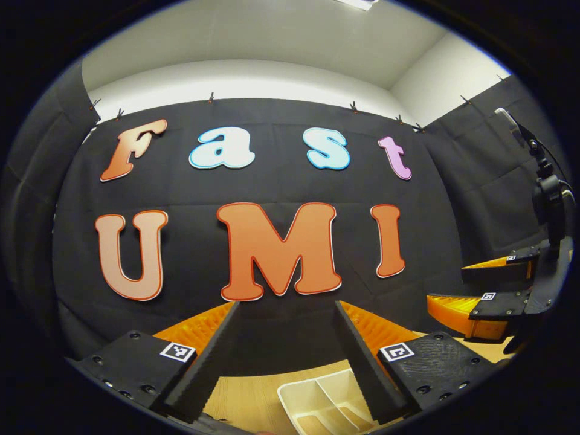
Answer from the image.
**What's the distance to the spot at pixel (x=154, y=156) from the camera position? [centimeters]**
52.4 cm.

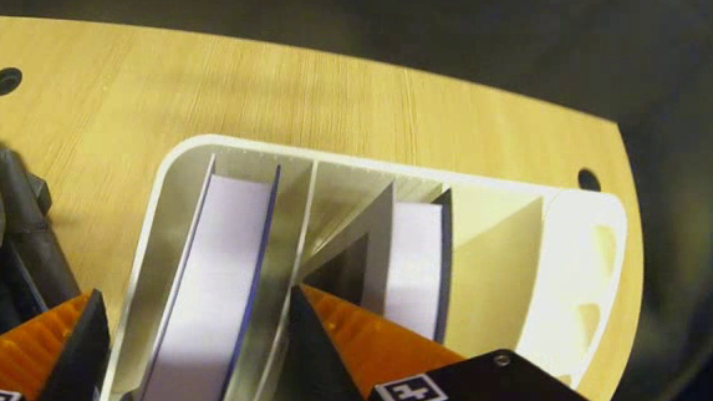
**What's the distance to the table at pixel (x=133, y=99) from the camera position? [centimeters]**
40.8 cm.

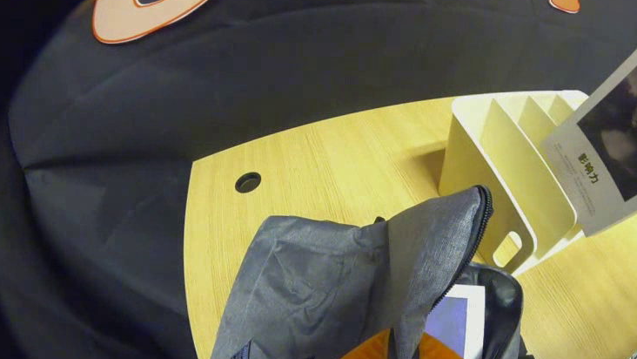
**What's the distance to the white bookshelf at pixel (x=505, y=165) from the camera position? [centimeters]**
36.1 cm.

